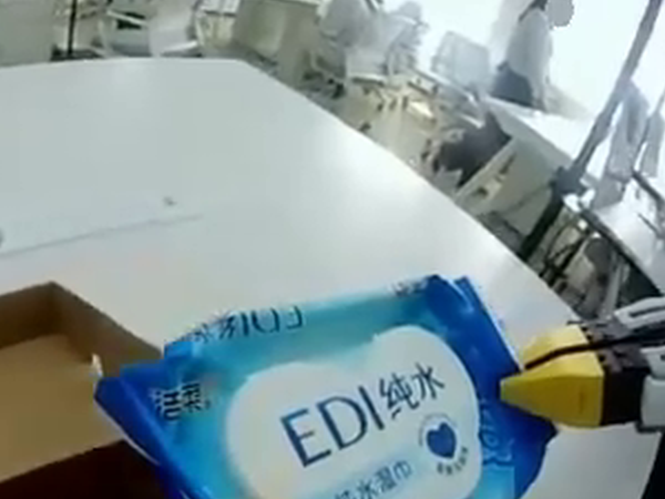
Q1. the surface at (x=63, y=174) further than 100 cm from cam
A1. No

Q2. Quick one: depth of the surface at (x=568, y=329)? In centimetres, please. Number only.
A2. 20.5

Q3. What's the camera's distance to the surface at (x=89, y=56)? In centimetres, please. Number only.
A3. 271.8

Q4. How far is it from the surface at (x=63, y=174) over to the surface at (x=362, y=129)? In centimetres, please. Number only.
A4. 310.7

